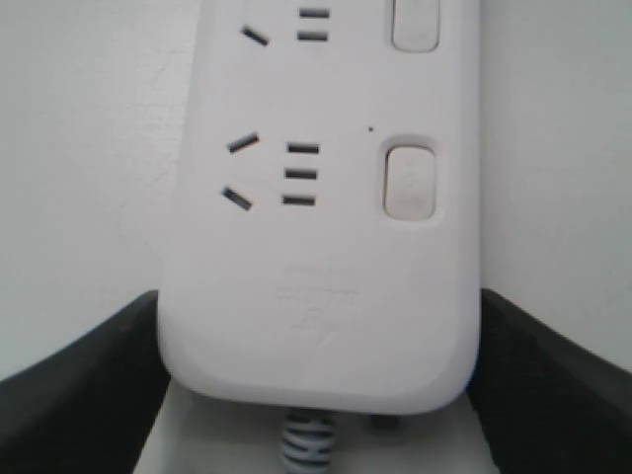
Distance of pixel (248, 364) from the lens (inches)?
3.9 in
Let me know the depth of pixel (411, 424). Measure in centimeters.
12.7 cm
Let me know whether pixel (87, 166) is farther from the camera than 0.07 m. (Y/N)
Y
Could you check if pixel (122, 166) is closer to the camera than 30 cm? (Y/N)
Y
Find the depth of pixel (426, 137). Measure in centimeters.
11.2 cm
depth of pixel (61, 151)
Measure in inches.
5.8 in
